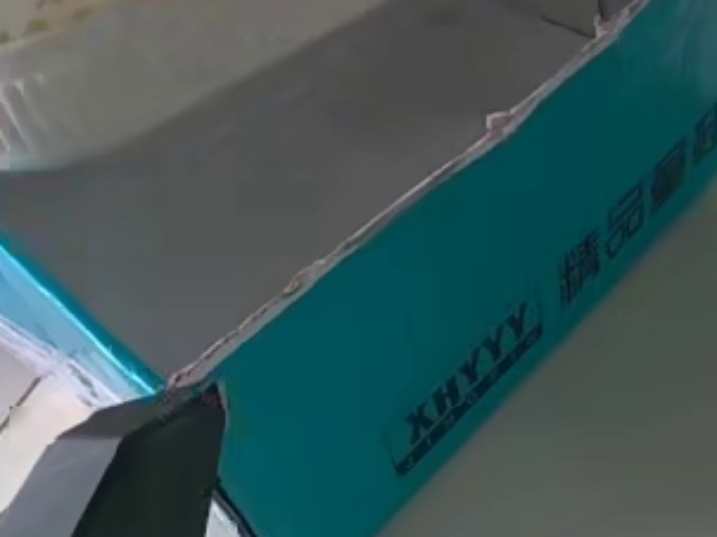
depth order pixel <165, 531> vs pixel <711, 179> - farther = Pixel <711, 179>.
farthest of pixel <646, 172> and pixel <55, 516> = Pixel <646, 172>.
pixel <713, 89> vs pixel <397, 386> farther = Pixel <713, 89>.
